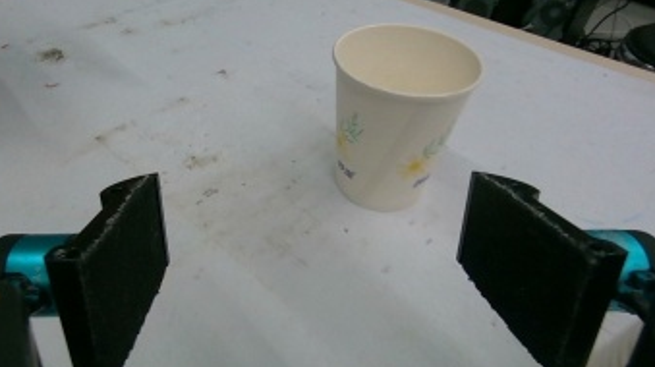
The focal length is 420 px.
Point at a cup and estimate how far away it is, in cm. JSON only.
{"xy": [404, 116], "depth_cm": 18.6}
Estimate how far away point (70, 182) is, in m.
0.257
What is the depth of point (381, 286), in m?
0.208
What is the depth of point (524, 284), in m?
0.084
